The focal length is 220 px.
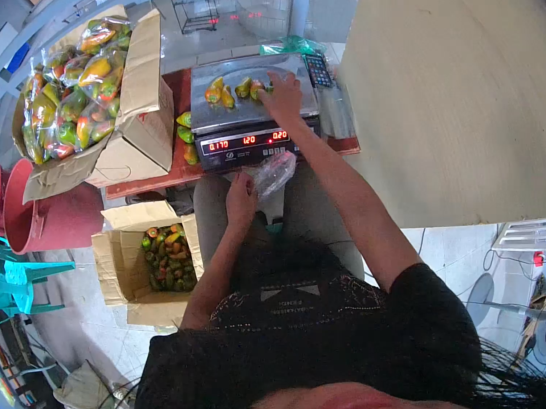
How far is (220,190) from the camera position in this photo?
0.600 m

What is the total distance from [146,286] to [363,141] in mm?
1039

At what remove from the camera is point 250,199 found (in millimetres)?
520

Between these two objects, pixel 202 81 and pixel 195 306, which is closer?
pixel 195 306

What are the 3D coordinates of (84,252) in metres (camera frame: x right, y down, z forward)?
(-1.169, 0.315, 0.997)

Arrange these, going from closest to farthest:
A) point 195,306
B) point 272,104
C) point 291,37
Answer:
point 195,306 → point 272,104 → point 291,37

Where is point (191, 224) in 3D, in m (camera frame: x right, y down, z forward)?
(-0.264, 0.066, 0.687)

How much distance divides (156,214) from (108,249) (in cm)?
26.4

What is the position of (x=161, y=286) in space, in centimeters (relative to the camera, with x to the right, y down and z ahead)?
(-50.3, 38.4, 88.0)

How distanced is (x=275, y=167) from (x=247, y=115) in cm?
15.5

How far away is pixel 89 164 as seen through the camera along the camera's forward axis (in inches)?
11.21

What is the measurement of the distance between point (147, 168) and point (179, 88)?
0.330 meters

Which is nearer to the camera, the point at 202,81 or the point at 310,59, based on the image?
the point at 202,81

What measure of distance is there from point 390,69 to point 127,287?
42.19 inches

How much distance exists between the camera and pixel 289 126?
430 mm

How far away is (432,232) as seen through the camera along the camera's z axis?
1.026 meters

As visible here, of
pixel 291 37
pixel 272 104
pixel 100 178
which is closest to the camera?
pixel 272 104

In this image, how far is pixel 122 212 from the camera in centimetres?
65.8

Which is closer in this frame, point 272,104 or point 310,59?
point 272,104

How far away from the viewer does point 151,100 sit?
31.5cm

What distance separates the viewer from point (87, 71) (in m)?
0.248

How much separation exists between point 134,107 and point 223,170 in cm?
32.2

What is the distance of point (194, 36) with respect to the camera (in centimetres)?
267.6
